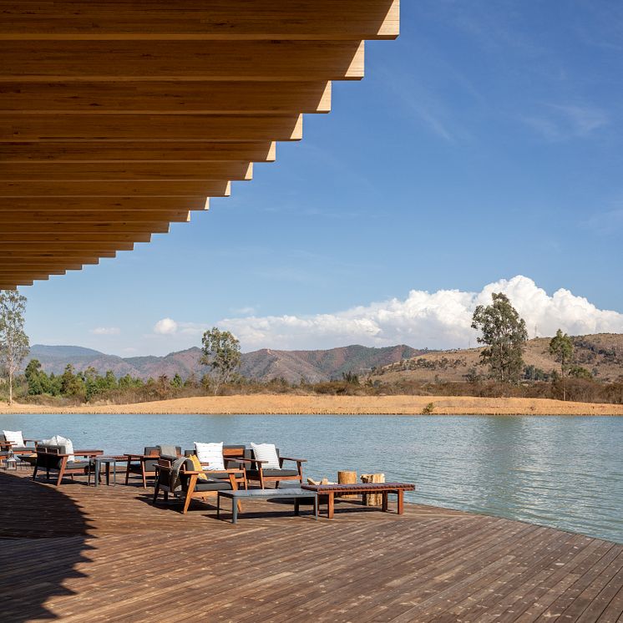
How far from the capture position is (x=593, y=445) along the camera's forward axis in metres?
24.5

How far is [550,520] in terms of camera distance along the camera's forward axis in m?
10.9

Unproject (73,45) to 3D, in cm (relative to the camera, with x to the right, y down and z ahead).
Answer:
(-106, -119, 329)

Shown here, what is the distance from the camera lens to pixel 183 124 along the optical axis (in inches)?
159

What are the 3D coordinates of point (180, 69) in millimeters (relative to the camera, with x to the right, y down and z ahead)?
(-601, -1112, 3383)

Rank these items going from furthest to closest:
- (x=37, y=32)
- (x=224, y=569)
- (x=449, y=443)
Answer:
1. (x=449, y=443)
2. (x=224, y=569)
3. (x=37, y=32)

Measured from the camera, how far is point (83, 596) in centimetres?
463

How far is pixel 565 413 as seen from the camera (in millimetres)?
44125

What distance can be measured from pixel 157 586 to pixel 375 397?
149 feet

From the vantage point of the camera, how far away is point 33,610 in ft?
14.1

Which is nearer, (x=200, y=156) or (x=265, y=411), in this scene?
(x=200, y=156)

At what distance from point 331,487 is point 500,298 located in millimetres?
57897

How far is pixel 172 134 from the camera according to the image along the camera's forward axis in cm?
418

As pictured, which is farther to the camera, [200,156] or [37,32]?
[200,156]

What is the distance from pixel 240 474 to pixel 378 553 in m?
4.17

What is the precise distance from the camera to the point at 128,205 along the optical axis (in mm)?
5695

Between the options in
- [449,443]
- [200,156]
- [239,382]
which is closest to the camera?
[200,156]

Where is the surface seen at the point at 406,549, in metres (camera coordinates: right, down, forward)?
(0.81, 2.03, 6.25)

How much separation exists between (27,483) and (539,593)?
26.8ft

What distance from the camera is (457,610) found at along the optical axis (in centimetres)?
447

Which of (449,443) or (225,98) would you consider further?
(449,443)

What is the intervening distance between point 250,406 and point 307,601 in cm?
4470

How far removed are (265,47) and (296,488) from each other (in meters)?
6.33
